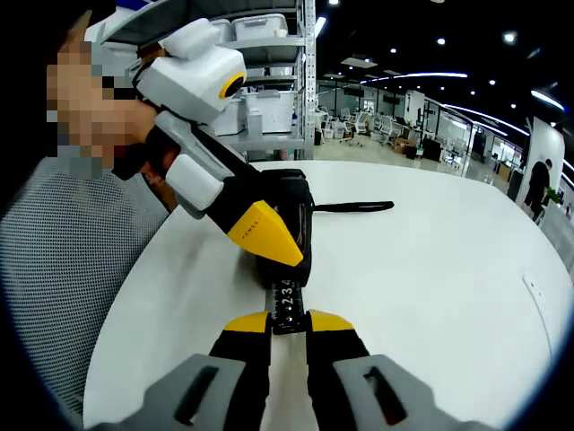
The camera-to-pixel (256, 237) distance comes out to 0.12 m.
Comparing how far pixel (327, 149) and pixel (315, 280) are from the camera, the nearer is pixel (315, 280).
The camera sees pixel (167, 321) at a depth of 0.13 m.
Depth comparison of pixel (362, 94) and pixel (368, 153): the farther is pixel (362, 94).
